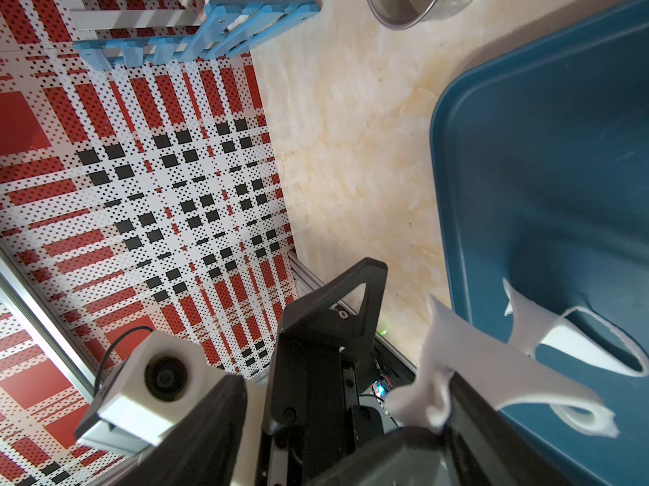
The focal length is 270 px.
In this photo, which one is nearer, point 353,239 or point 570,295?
point 570,295

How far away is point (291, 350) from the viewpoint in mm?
177

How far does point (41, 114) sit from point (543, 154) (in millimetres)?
571

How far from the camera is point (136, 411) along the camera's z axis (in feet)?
0.371

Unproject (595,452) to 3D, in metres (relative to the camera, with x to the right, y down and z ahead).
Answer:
(0.181, 0.130, 0.175)

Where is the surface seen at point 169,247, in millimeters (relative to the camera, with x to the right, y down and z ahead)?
(-285, 7, 515)

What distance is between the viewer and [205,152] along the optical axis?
19.55 inches

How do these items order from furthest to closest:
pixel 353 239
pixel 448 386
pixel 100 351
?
pixel 100 351, pixel 353 239, pixel 448 386

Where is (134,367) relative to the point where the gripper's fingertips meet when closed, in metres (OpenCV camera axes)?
(-0.084, -0.001, 0.022)

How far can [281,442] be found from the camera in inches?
5.83

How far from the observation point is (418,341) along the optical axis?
1.024ft

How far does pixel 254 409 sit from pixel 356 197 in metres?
0.229

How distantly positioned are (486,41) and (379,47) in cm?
9.2

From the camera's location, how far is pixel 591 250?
0.458ft

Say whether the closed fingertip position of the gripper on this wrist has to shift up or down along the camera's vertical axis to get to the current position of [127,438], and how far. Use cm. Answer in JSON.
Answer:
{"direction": "down", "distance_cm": 2.9}

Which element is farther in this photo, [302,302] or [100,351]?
[100,351]

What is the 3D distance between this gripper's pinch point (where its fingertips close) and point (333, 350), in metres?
0.097

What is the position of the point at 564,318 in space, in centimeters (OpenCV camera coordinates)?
(14.8, 4.3, 16.2)

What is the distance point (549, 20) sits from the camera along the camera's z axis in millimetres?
126

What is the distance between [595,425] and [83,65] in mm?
650

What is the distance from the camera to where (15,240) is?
0.409 metres

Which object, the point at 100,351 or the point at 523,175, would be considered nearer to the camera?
the point at 523,175

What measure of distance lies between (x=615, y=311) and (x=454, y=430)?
131 millimetres

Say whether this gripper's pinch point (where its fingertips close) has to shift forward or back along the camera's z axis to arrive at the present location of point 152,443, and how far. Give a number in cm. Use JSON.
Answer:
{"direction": "forward", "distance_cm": 2.5}

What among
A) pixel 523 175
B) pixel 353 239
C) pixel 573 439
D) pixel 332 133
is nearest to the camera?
pixel 523 175

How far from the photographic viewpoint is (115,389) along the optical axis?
0.115m

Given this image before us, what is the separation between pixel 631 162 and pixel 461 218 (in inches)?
3.73
